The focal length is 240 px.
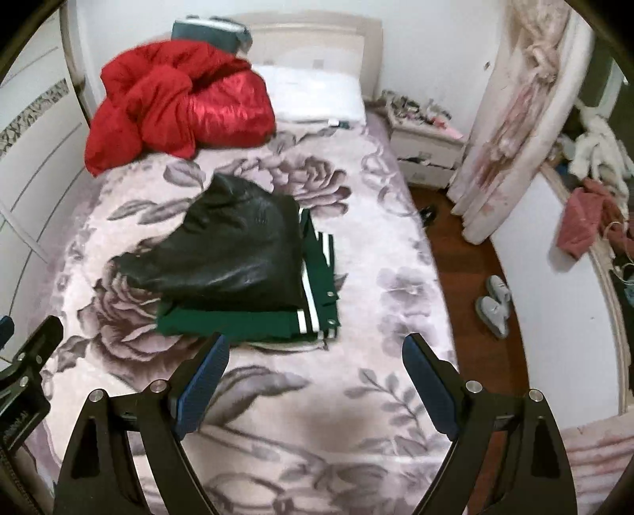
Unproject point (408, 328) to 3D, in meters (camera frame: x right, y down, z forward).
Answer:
(0.201, 0.132, 0.512)

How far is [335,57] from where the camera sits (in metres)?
1.085

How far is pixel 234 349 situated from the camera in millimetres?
464

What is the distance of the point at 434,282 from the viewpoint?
1.900 feet

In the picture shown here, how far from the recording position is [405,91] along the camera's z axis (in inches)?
51.78

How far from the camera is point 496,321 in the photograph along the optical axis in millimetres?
1151

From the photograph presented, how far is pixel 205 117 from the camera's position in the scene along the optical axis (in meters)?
0.767

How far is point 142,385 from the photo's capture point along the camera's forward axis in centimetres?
37.5

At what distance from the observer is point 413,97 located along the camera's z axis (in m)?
1.342

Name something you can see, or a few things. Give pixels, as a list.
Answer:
- folded green jacket (246, 323)
- white pillow (317, 95)

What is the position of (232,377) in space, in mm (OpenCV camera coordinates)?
(-168, 214, 432)

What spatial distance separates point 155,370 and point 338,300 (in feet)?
1.405
